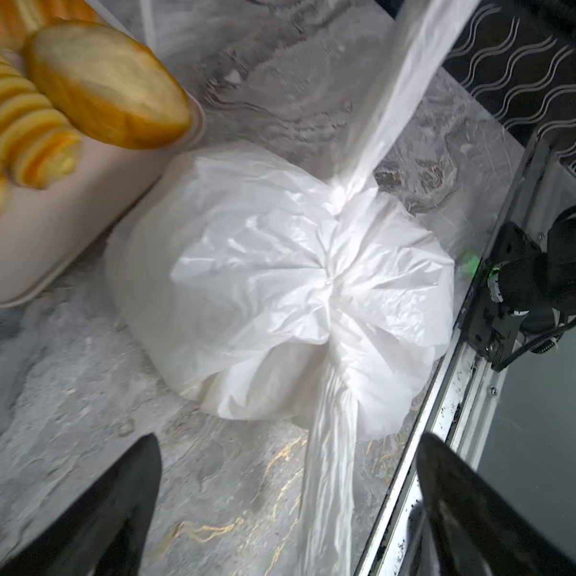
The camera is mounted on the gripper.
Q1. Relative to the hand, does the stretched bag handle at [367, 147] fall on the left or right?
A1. right

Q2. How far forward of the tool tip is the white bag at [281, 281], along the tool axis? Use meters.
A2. 0.101

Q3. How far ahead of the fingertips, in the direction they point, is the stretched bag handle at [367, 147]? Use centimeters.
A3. 14.7

